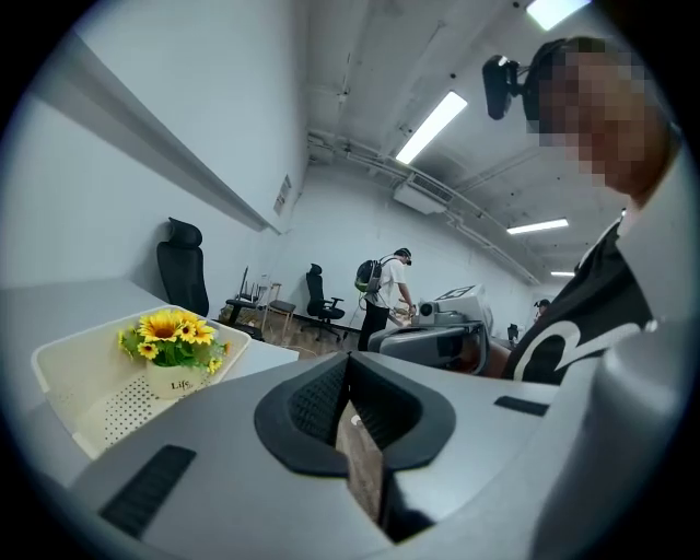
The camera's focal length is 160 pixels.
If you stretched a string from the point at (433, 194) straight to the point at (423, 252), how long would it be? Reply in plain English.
The distance from the point at (433, 194) to the point at (423, 252) is 1.26 m.
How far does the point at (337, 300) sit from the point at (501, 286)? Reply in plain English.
The point at (501, 286) and the point at (337, 300) sit about 4.82 m from each other.
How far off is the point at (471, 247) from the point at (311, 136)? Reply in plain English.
The distance separating the point at (311, 136) and the point at (471, 247) is roughly 4.35 m.
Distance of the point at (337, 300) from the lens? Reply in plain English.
The range from the camera to the point at (337, 300) is 2.97 m.
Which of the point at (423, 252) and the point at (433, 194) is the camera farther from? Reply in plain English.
Ranking the point at (423, 252) and the point at (433, 194) by depth, the farther comes out as the point at (423, 252).
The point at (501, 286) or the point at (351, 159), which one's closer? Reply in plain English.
Of the point at (351, 159) and the point at (501, 286), the camera is closer to the point at (351, 159).
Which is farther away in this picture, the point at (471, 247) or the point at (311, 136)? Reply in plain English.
Of the point at (471, 247) and the point at (311, 136), the camera is farther from the point at (471, 247).
